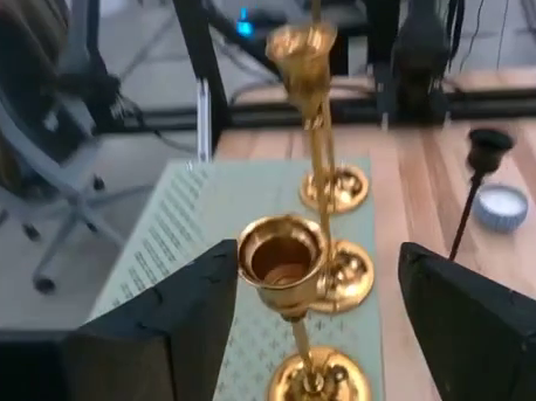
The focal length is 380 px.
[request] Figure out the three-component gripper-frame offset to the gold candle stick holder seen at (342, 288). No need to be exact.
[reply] Approximately 3 centimetres right, 11 centimetres down and 14 centimetres forward.
